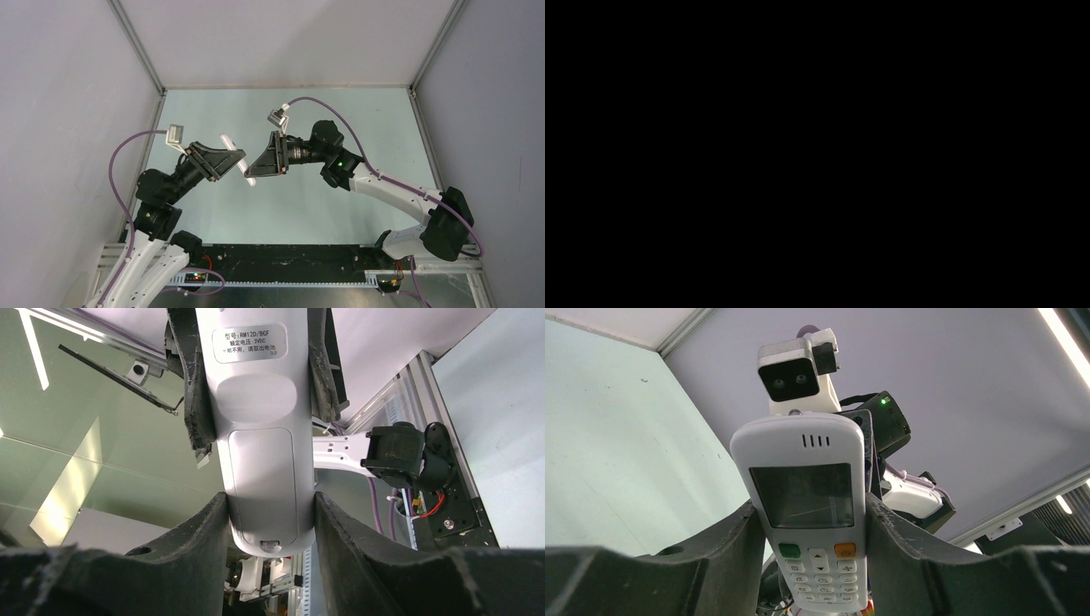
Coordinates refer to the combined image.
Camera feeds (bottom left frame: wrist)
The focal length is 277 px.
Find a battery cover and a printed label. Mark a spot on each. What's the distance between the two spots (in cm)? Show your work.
Battery cover: at (263, 482), depth ≈ 12.6 cm
Printed label: at (249, 344), depth ≈ 10.7 cm
Difference in the image plane ≈ 5.5 cm
Depth difference = 12.6 - 10.7 = 1.9 cm
Straight-line distance = √(difference in the image plane² + depth difference²) = √(5.5² + 1.9²) = 5.8 cm
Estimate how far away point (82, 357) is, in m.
0.539
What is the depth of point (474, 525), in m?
0.382
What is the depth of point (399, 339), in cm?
59.4
